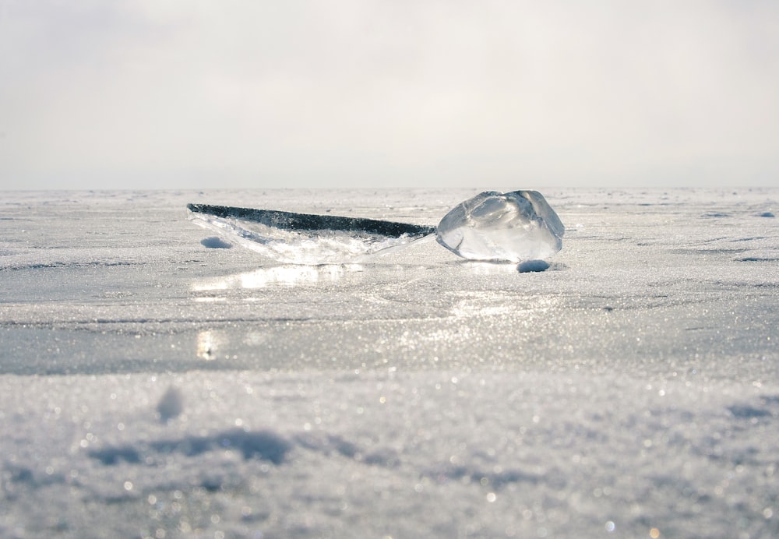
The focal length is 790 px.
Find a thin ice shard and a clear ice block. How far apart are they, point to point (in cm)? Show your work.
Thin ice shard: pixel (306, 232), depth ≈ 152.2 cm
Clear ice block: pixel (502, 227), depth ≈ 155.1 cm
Difference in the image plane ≈ 38.0 cm
Depth difference = 155.1 − 152.2 = 2.9 cm
Total distance = √(difference in the image plane² + depth difference²) = √(38.0² + 2.9²) = 38.1 cm
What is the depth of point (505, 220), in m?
1.559
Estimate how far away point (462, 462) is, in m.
0.707
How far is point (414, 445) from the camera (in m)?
0.721
